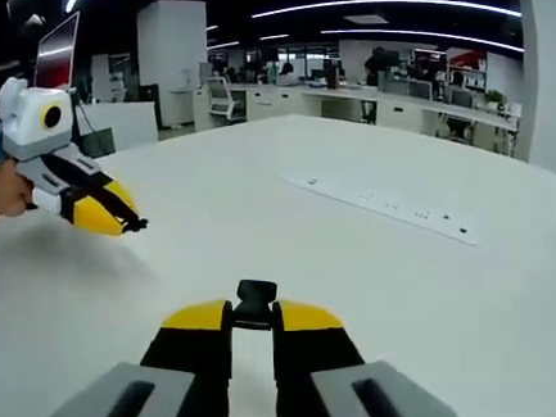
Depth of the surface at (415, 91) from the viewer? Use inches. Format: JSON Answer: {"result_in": 123.2}
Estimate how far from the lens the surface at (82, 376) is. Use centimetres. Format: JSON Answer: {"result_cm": 11.9}
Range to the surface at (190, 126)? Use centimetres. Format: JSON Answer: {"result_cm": 429.1}
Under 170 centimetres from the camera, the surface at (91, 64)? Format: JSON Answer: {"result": false}
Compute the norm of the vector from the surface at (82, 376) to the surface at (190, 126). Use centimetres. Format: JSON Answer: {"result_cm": 464.0}
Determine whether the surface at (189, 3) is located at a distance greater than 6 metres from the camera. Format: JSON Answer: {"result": false}
